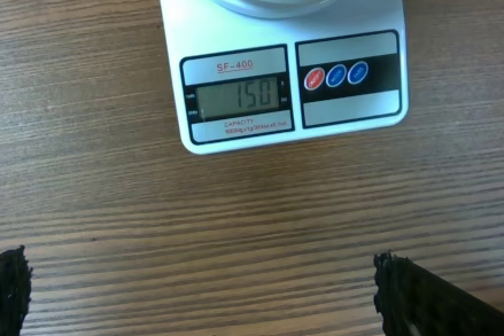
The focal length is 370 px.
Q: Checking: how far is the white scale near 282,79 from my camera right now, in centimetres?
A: 23.7 centimetres
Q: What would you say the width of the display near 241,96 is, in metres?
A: 0.021 metres
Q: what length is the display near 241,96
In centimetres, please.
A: 5.1 centimetres
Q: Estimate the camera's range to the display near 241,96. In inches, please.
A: 9.3 inches
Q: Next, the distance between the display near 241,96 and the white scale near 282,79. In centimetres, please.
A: 2.8 centimetres
